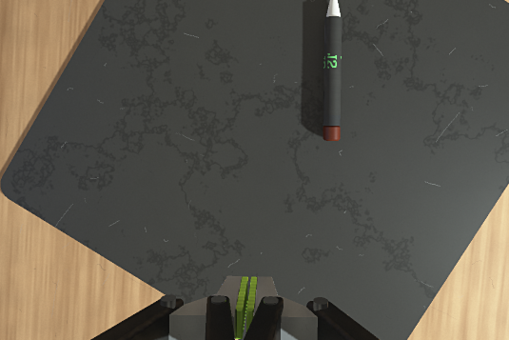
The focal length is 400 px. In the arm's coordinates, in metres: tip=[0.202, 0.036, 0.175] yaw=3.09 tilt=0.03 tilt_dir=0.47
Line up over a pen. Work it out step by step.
Pen: pixel (332, 70)
Spot straight below the gripper: (266, 203)
Error right in the picture ≈ 0.041 m
Error up in the picture ≈ 0.088 m
Picture right, in the arm's axes = (cos(yaw), sin(yaw)) = (cos(3.09), sin(3.09)) = (-0.999, 0.052)
Picture up, in the arm's axes = (-sin(yaw), cos(yaw)) = (-0.052, -0.999)
Move = error right × picture right + error up × picture up = 0.041 × (-0.999, 0.052) + 0.088 × (-0.052, -0.999) = (-0.046, -0.086) m
New position = tip + move = (0.202, 0.036) + (-0.046, -0.086) = (0.156, -0.050) m
Distance to move = √((-0.046)² + (-0.086)²) = 0.098 m
Lined up to begin with (within 0.02 m)? 0.098 ≥ 0.02, so no
